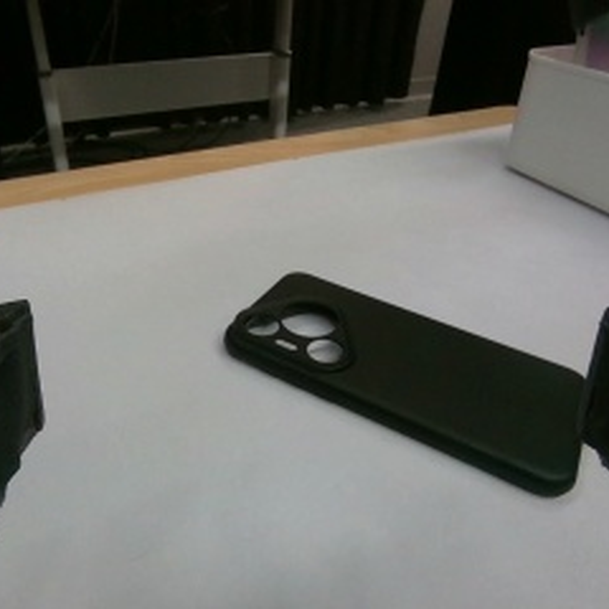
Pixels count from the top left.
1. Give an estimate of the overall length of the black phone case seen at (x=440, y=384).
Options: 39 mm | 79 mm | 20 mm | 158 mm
158 mm
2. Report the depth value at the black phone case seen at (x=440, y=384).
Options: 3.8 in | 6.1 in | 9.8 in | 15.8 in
9.8 in
